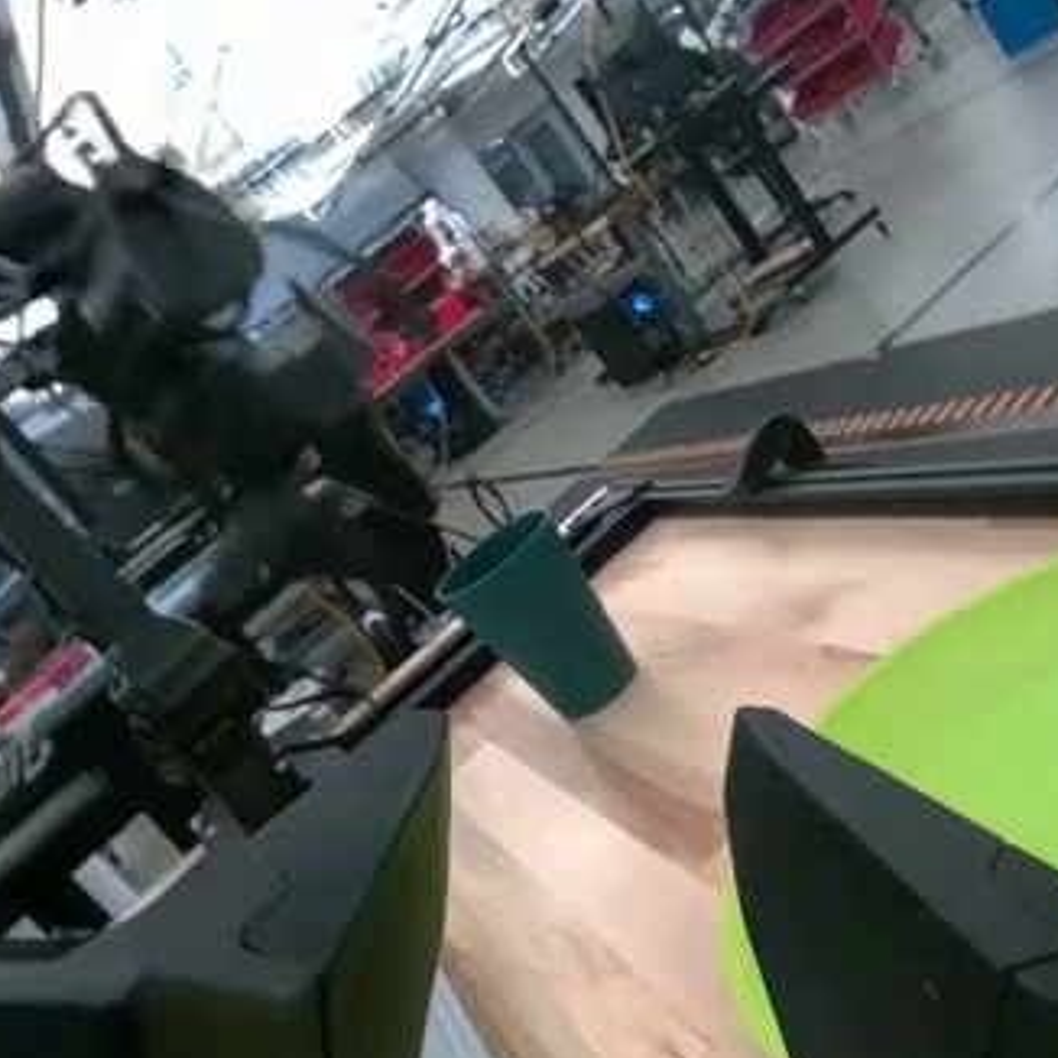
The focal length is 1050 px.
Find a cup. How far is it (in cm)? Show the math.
Position in the image: (543, 615)
Endpoints: (479, 544), (626, 691)
Span in the image = √((626 − 479)² + (691 − 544)²) = 208 px
True span ≈ 12.5 cm
Distance from the camera = focal length × true span / span in the image = 1050 × 12.5 / 208 = 63.1 cm
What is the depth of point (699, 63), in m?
4.330
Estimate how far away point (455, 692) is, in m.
0.801
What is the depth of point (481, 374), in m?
4.822
